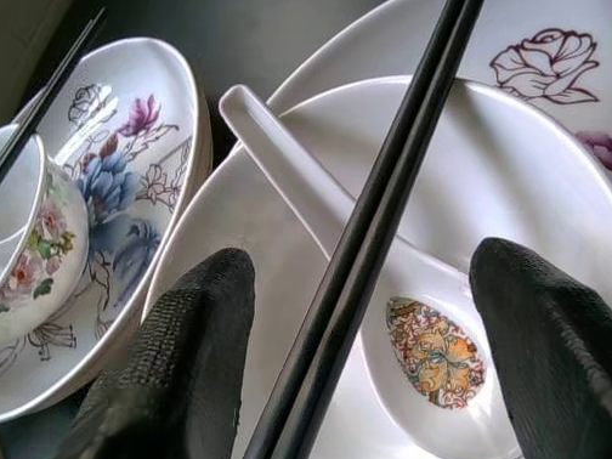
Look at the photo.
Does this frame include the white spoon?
yes
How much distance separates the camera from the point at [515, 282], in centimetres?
8.5 centimeters
